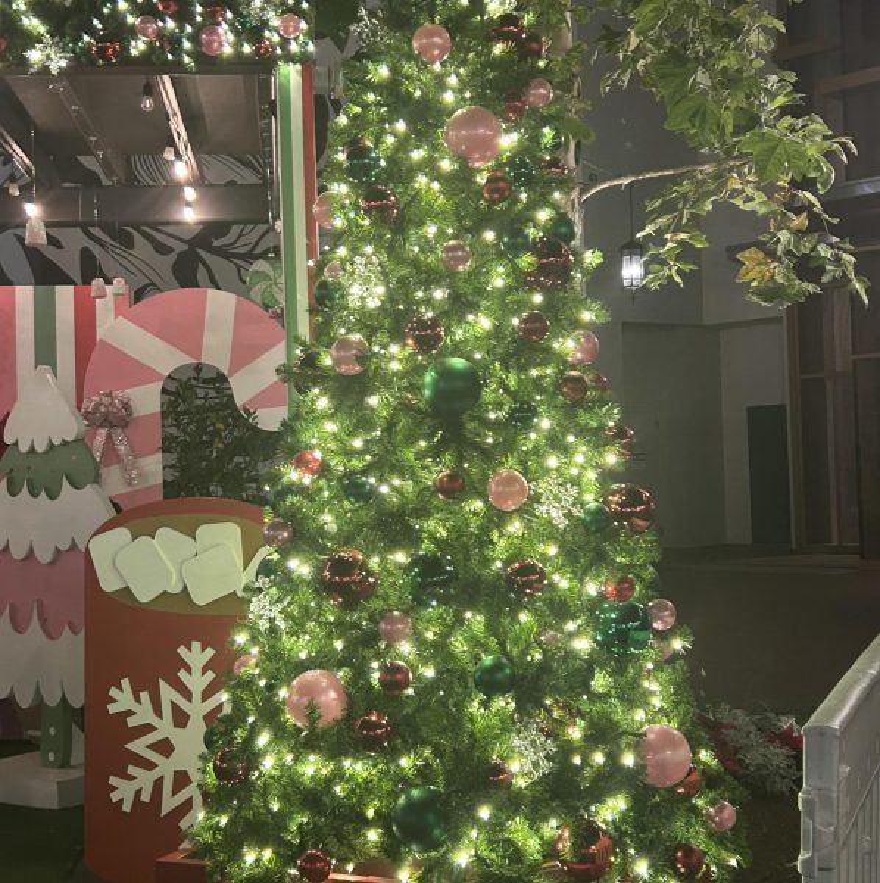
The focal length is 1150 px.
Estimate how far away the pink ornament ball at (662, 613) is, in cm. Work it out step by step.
Edges: (661, 598), (661, 632)
Physical size ≈ 8.4 cm
Size in pixels = 632 − 598 = 34 px
Distance = focal length × physical size / size in pixels = 1150 × 8.4 / 34 = 284.1 cm
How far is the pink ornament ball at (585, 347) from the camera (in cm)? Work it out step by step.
Edges: (583, 329), (583, 365)
Physical size ≈ 8.4 cm
Size in pixels = 365 − 329 = 36 px
Distance = focal length × physical size / size in pixels = 1150 × 8.4 / 36 = 268.3 cm
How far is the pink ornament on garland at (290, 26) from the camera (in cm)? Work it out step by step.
Edges: (290, 11), (290, 40)
Physical size ≈ 10.2 cm
Size in pixels = 40 − 11 = 29 px
Distance = focal length × physical size / size in pixels = 1150 × 10.2 / 29 = 404.5 cm
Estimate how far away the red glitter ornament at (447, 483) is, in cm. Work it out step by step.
Edges: (434, 485), (465, 485)
Physical size ≈ 6.7 cm
Size in pixels = 465 − 434 = 31 px
Distance = focal length × physical size / size in pixels = 1150 × 6.7 / 31 = 248.5 cm
